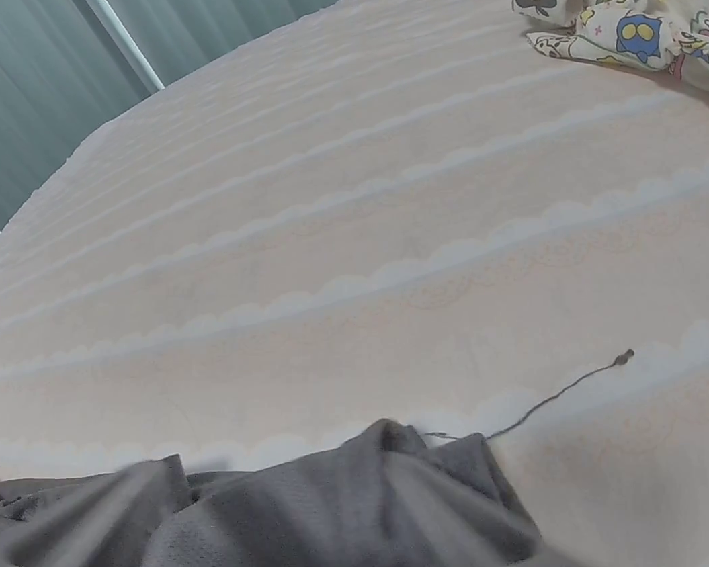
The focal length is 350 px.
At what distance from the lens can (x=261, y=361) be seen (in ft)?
0.516

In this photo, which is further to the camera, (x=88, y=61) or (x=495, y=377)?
(x=88, y=61)

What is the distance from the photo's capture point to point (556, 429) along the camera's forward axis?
109mm

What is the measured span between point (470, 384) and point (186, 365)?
0.136 meters

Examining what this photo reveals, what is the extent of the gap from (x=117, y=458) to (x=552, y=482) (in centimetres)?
18.7

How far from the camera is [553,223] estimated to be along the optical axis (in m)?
0.162

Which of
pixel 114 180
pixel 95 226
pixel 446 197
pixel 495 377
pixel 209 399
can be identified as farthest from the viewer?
pixel 114 180

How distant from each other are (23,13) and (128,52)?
54.8 centimetres

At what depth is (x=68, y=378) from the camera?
182 millimetres

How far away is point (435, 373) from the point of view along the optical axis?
0.438 ft

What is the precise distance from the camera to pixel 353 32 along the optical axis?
0.527m

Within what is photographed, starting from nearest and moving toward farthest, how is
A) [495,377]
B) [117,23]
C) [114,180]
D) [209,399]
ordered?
[495,377]
[209,399]
[114,180]
[117,23]

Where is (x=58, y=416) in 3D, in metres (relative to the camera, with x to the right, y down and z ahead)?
(-0.184, 0.089, 0.161)

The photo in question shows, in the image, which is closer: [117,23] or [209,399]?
[209,399]

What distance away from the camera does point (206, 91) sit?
61.9cm

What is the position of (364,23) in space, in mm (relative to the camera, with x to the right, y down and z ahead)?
(43, -468, 555)

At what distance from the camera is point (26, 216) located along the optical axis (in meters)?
0.591

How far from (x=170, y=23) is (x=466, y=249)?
1.538 m

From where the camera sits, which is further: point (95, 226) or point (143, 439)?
point (95, 226)

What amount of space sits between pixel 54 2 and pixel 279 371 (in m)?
1.775

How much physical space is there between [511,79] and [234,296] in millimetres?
277

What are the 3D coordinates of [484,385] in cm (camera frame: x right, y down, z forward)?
(4.8, 3.6, 12.5)

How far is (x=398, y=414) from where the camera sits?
0.416 feet
